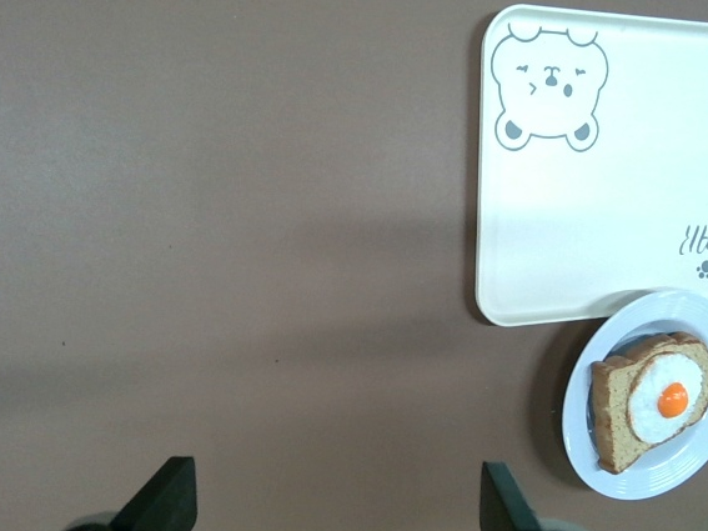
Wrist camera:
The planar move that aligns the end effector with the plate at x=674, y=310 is thirty-one centimetres right and three centimetres up.
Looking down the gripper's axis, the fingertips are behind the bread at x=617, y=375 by twenty-eight centimetres.
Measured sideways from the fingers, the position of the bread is twenty-four centimetres right.
